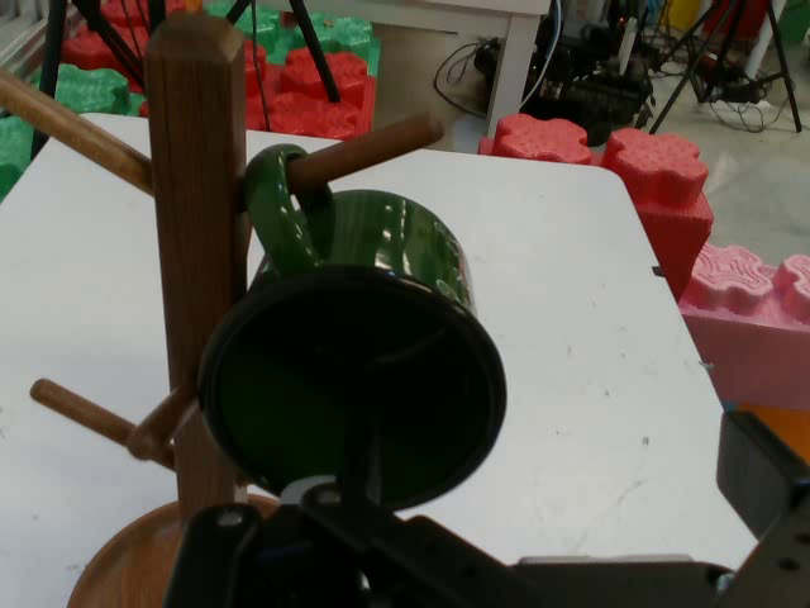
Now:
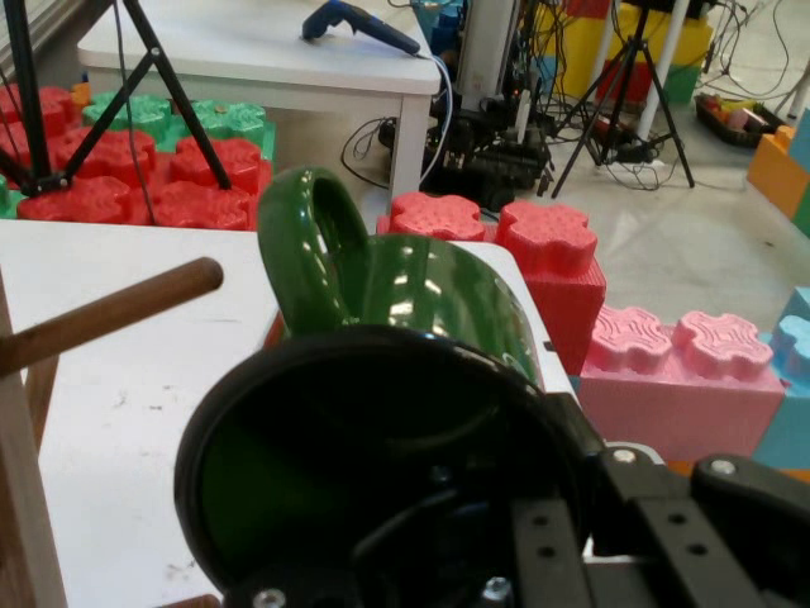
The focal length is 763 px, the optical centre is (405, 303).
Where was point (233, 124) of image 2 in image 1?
[341, 38]
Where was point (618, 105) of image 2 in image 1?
[727, 41]
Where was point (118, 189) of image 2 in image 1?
hidden
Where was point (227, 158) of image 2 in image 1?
[335, 72]
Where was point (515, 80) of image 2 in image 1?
[622, 7]
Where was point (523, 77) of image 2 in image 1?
[630, 4]
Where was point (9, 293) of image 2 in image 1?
hidden
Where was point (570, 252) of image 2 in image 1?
[679, 183]
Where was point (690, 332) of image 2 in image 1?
[792, 275]
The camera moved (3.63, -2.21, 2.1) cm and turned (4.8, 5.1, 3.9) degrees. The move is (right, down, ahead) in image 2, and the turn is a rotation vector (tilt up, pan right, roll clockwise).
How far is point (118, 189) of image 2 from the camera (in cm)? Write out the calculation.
Match in image 1: hidden, so can't triangulate
Depth ≈ 101.5 cm
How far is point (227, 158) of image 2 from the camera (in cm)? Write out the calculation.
Match in image 1: (335, 72)
Lens distortion: small
Corrected for the turn = (335, 72) rotated by (-4.8, -5.1, -3.9) degrees = (255, 145)
Parallax in x = 255 - 227 = 28 px
Pixels from centre = 255 - 405 = -150 px
Depth = (focal length * move right - pixels from centre * move ahead) / parallax = (763 * 3.63 - (-150) * 2.1) / 28 = (2769.69 - (-315)) / 28 = 3084.69 / 28 = 110.2 cm
